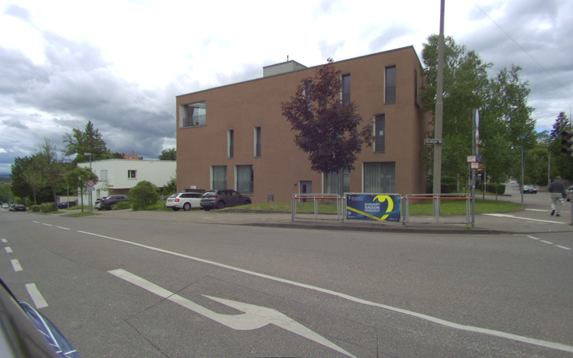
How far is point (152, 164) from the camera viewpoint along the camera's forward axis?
2043 inches

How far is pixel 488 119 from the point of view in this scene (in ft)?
62.8

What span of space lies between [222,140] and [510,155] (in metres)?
21.9

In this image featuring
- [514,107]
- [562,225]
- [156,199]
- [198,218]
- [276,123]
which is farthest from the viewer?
[156,199]

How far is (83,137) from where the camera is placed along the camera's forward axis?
7404 centimetres

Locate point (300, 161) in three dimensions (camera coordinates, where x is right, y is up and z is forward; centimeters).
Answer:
(150, 123, 2352)

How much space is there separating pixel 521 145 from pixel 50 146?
46495 millimetres

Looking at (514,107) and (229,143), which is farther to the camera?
(229,143)

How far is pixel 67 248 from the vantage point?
26.8 feet

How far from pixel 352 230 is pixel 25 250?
9624 mm

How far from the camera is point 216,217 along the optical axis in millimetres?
16750

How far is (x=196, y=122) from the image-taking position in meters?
30.3

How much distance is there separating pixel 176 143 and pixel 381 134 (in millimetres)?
21069

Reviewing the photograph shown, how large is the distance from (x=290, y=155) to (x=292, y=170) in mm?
1176

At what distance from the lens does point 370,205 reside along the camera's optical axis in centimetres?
1028

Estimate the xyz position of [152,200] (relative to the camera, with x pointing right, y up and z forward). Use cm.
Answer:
(-1304, -216, 2988)

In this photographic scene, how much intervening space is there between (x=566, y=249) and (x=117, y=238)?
12236 mm

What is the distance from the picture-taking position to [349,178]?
2215 centimetres

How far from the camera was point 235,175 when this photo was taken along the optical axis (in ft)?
89.7

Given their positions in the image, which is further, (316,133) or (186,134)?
(186,134)

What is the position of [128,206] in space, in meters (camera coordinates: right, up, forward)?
(-17.79, -3.18, 34.42)

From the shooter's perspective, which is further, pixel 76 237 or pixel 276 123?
pixel 276 123

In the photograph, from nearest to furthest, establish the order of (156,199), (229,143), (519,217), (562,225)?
(562,225) < (519,217) < (229,143) < (156,199)
